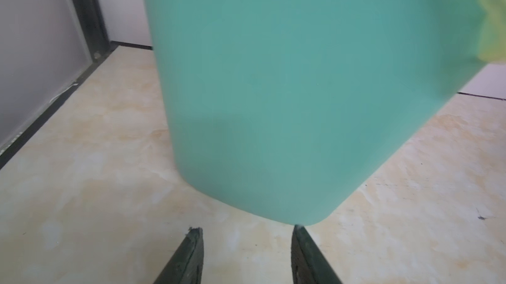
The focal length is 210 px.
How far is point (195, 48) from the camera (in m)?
0.10
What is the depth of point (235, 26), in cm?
9.2
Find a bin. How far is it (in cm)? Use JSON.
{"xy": [298, 74], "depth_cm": 9.7}
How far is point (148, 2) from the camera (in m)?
0.10
